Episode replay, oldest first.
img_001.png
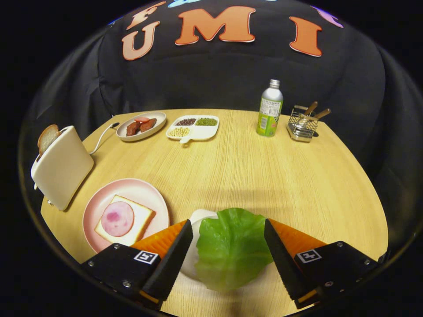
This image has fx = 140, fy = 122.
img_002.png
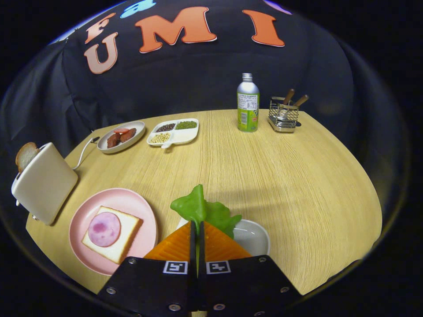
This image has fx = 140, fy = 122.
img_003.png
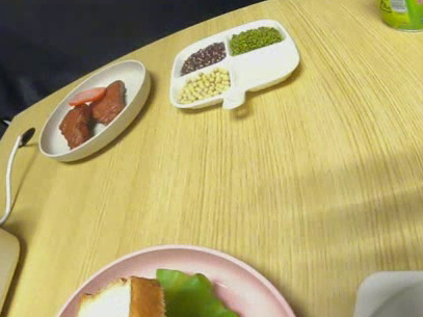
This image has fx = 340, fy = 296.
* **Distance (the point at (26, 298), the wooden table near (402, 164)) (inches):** 15.5
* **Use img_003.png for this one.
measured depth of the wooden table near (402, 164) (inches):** 8.9
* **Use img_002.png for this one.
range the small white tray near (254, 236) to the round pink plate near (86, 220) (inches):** 12.6
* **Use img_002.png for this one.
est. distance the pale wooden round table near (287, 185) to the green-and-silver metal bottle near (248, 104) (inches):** 9.5
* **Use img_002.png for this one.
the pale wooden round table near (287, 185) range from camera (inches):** 9.6
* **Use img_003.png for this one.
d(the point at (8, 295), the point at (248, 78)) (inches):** 15.7
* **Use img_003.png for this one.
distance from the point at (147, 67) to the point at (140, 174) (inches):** 10.4
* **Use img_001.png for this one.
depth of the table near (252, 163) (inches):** 12.6
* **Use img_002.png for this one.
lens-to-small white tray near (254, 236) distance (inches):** 6.5
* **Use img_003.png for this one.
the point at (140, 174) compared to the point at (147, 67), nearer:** point at (140, 174)
